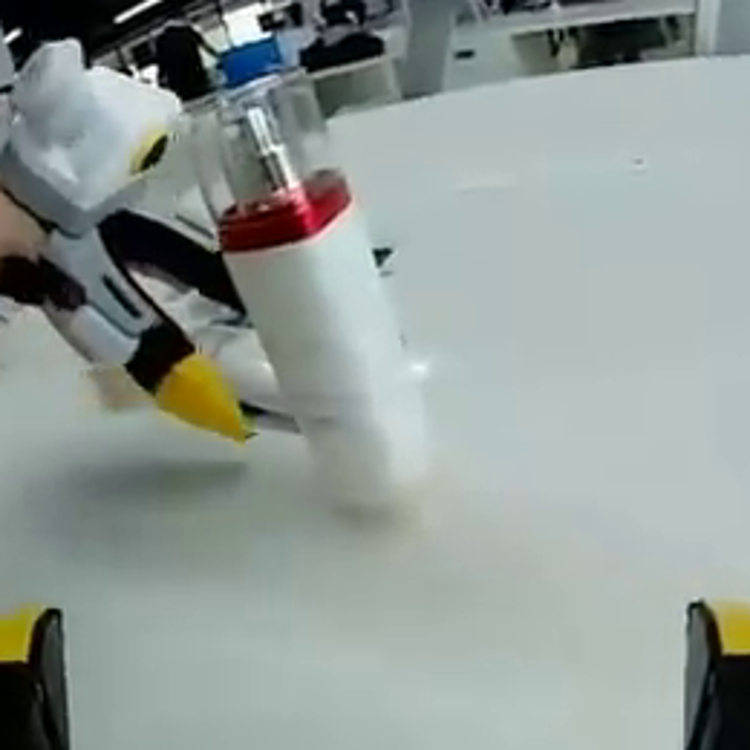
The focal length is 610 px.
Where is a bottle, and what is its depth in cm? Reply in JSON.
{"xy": [289, 226], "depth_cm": 18.0}
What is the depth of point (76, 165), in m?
0.24
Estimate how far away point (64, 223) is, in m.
0.25
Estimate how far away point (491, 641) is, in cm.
17.7
